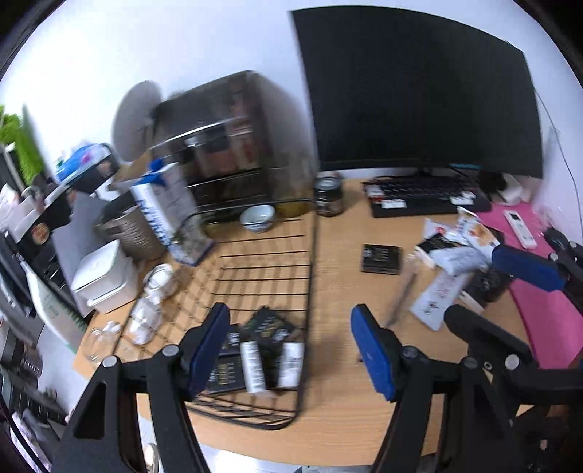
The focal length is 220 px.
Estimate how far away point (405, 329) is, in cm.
25.3
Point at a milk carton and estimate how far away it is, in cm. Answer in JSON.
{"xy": [164, 211], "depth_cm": 33.5}
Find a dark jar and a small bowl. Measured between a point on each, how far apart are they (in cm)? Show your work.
Dark jar: at (327, 197), depth ≈ 42.3 cm
Small bowl: at (257, 217), depth ≈ 45.1 cm
Gap across the image ≈ 14.4 cm
Depth gap = 45.1 - 42.3 = 2.8 cm
Total distance = sqrt(gap across the image^2 + depth gap^2) = sqrt(14.4^2 + 2.8^2) = 14.7 cm
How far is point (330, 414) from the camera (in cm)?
19.9
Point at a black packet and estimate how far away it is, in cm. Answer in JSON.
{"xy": [380, 258], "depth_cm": 32.3}
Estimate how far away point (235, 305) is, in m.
0.339
